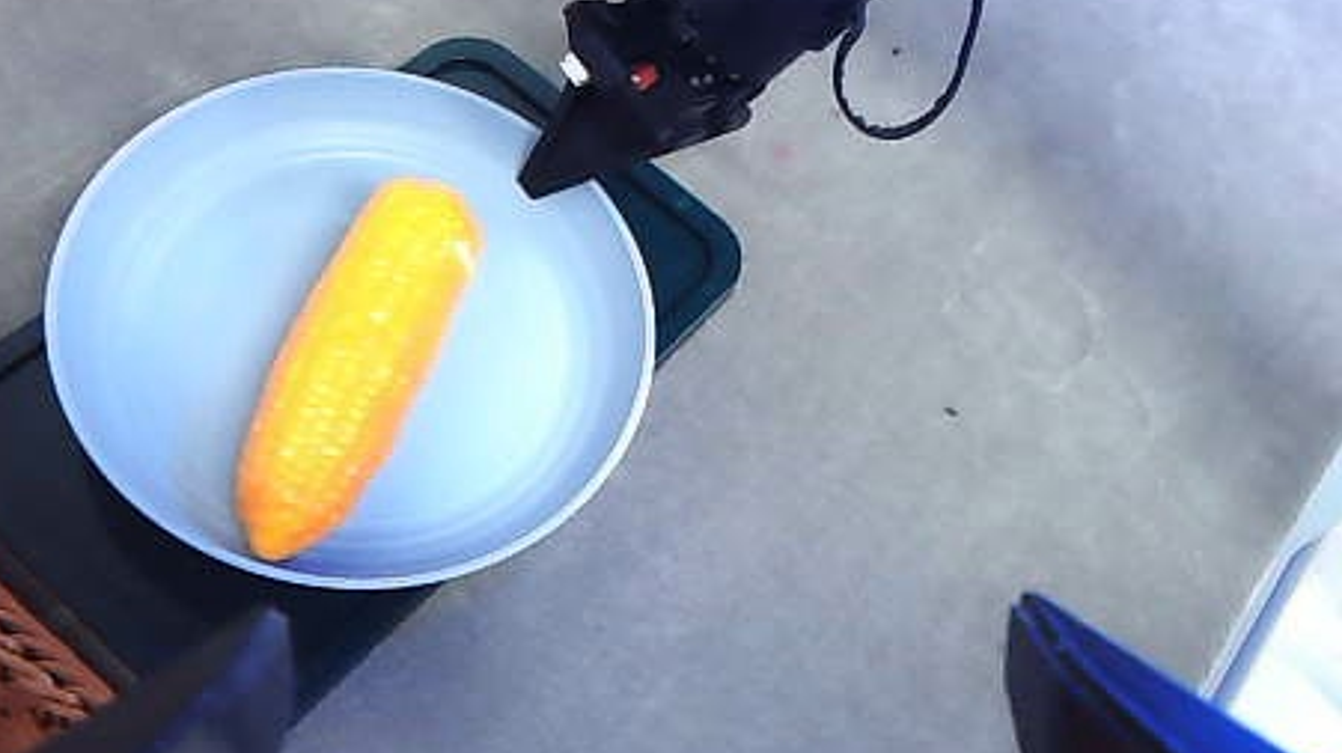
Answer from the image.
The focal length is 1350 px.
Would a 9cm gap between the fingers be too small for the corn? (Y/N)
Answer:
N.
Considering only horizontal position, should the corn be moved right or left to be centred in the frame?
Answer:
Right.
